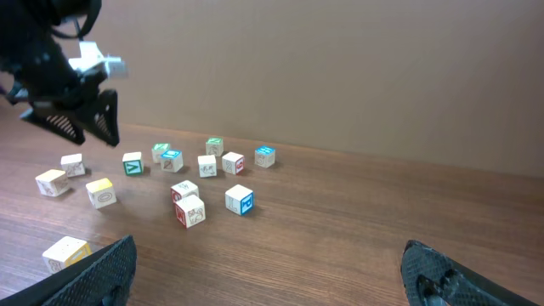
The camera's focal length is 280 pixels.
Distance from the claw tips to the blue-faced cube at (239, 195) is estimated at 0.31 m.
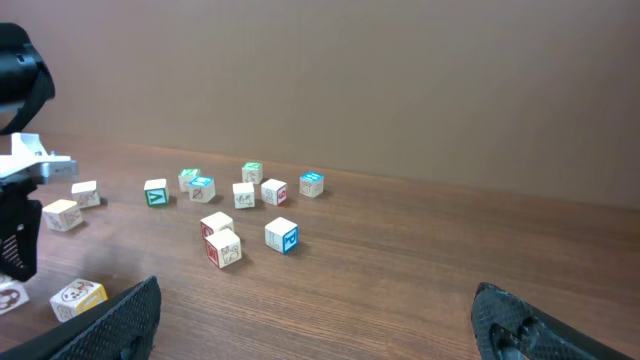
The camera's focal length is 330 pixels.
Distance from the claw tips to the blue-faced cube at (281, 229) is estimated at 0.31 m.
